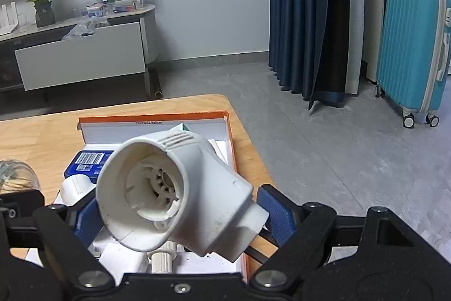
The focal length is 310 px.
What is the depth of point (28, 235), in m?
0.081
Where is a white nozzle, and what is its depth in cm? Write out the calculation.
Location: (172, 194)
Edge pixels: (96, 184), (253, 200)
Apparent size = sqrt((253 - 96)^2 + (200 - 184)^2) = 158 px
True size ≈ 5.9 cm
Distance from the camera = focal length * true size / apparent size = 310 * 5.9 / 158 = 11.6 cm
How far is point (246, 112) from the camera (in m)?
1.320
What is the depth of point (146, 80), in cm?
146.7
